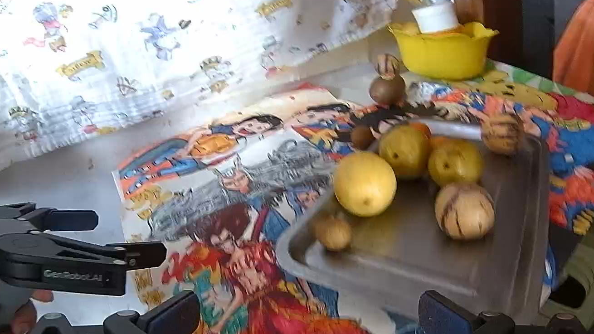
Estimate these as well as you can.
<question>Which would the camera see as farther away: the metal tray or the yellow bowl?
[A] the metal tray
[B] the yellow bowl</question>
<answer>[B]</answer>
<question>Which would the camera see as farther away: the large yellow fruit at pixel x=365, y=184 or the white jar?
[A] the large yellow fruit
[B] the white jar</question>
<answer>[B]</answer>
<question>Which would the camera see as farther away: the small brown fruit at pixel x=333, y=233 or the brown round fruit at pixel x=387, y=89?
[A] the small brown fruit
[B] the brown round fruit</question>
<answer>[B]</answer>
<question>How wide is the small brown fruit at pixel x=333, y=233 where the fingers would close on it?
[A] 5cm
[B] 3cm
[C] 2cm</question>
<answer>[B]</answer>
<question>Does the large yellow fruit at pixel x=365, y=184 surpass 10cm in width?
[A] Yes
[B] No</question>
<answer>[B]</answer>
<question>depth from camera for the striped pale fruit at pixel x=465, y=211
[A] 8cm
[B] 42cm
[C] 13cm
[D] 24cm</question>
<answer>[D]</answer>
